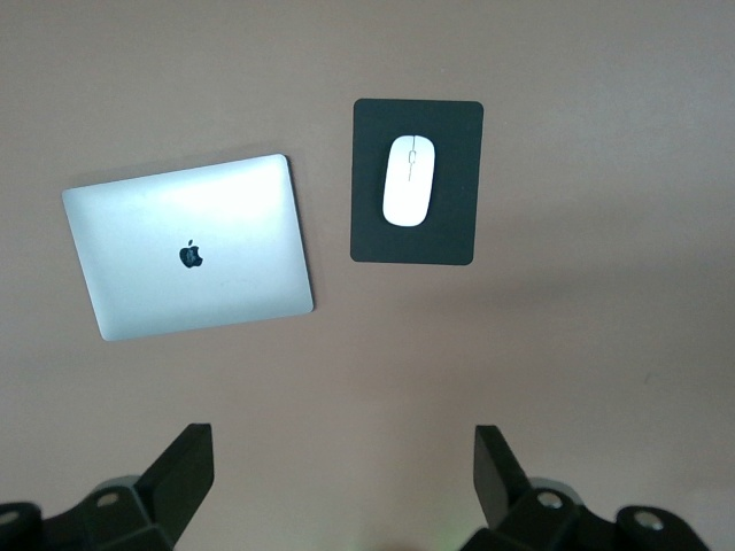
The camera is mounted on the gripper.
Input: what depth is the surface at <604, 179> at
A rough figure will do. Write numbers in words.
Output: fifty-eight centimetres
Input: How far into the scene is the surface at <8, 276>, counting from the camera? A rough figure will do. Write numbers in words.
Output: sixty-one centimetres
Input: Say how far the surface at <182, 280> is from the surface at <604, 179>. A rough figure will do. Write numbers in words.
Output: fifty-eight centimetres
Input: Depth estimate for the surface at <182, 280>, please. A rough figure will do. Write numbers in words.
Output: sixty centimetres
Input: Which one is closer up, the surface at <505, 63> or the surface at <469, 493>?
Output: the surface at <505, 63>
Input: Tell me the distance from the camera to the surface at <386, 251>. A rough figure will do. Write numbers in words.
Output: sixty centimetres
